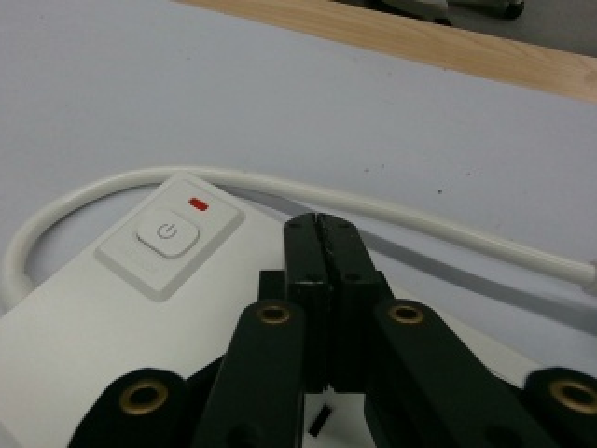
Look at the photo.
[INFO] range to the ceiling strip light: No ceiling strip light in view.
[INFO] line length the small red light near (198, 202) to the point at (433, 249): 3.4 inches.
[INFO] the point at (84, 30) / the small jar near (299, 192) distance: No small jar in view.
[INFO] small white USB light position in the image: No small white USB light in this image.
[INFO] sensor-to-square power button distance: 4.7 inches.
